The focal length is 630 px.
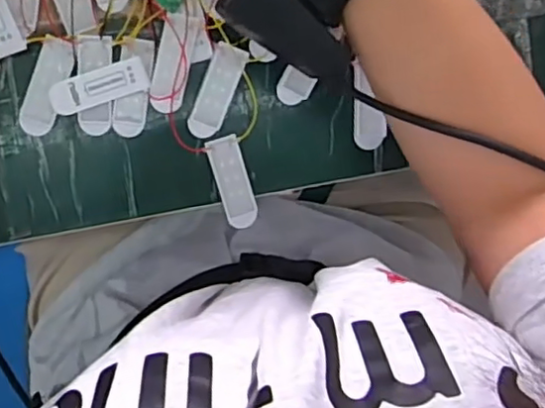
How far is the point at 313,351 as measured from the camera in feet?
0.845

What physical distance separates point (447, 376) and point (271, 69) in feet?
0.705

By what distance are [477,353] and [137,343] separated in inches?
5.66

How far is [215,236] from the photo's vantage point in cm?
46.7

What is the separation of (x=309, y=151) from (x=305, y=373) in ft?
0.625

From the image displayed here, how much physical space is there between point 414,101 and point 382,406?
161mm

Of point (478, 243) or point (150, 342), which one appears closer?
point (150, 342)

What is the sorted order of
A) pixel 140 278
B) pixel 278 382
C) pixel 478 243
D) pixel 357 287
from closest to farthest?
1. pixel 278 382
2. pixel 357 287
3. pixel 478 243
4. pixel 140 278

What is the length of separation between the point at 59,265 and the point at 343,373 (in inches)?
12.33

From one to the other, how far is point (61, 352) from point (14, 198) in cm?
17.0

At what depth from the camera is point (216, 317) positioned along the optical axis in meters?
0.321

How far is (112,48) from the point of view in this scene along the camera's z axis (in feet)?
1.195

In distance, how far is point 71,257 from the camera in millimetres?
499

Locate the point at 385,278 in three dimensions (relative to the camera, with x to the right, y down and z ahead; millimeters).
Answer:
(55, 36, 311)

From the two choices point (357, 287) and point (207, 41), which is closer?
point (357, 287)

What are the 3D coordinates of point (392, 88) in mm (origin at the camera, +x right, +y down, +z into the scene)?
(63, -61, 335)

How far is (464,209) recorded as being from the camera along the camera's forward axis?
34.7 centimetres

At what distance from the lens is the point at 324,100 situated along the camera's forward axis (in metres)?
0.400

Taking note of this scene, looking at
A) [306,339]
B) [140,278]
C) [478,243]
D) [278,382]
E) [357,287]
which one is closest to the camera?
[278,382]

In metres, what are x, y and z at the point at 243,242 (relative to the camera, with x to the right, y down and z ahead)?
(-0.021, 0.027, 0.447)

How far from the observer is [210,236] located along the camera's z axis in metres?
0.471

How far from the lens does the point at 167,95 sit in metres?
0.369

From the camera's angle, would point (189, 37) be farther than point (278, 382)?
Yes
